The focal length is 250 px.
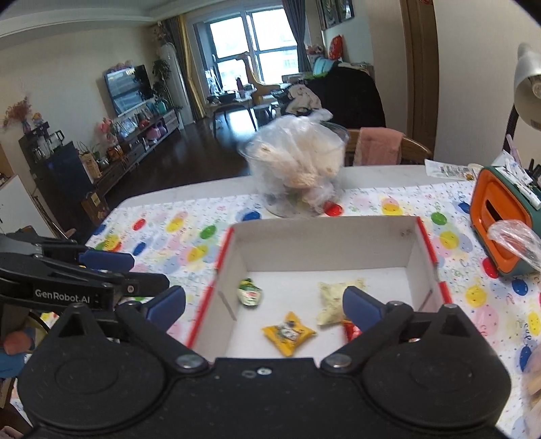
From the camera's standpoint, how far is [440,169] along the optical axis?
56.9 centimetres

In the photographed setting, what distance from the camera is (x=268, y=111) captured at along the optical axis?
3866 millimetres

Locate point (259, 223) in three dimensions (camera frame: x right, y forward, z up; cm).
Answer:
(-0.9, 36.9, 1.0)

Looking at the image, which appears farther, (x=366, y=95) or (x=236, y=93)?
(x=236, y=93)

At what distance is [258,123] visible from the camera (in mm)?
3558

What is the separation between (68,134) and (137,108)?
4.982 ft

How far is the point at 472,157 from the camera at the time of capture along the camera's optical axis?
69.8 centimetres

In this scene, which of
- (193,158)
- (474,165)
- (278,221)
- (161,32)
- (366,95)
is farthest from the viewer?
(161,32)

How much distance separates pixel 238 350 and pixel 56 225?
2.597m

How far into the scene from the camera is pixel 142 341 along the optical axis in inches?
2.48

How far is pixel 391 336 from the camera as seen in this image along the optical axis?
67 mm

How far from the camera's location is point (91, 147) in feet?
8.236

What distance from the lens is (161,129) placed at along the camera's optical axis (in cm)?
360.6

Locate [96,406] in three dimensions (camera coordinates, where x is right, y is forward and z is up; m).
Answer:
(-0.035, 0.034, -0.037)

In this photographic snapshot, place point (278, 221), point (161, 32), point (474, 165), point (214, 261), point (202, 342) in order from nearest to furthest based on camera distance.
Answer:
point (202, 342), point (278, 221), point (214, 261), point (474, 165), point (161, 32)

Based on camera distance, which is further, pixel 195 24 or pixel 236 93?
pixel 195 24

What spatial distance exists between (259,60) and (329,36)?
1690 millimetres

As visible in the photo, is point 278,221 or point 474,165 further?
point 474,165

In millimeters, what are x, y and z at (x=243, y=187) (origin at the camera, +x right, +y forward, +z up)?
(-60, 667, 116)

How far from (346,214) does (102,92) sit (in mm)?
3707

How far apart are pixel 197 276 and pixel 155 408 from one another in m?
0.429

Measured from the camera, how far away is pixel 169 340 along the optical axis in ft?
0.209

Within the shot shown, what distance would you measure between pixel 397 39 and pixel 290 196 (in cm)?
195.2
